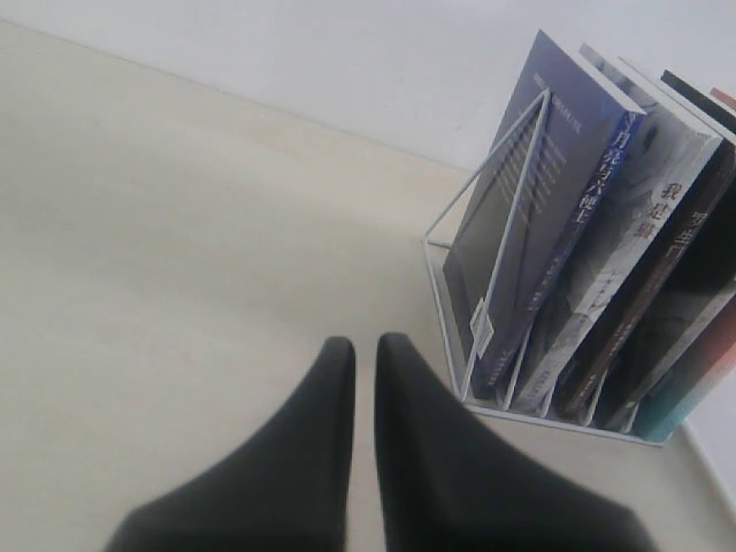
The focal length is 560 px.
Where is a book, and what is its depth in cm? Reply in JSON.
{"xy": [591, 123], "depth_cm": 31.5}
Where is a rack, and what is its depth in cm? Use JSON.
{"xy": [497, 407], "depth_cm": 38.8}
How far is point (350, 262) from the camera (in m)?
0.473
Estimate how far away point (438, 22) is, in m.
0.613
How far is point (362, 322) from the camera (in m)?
0.419
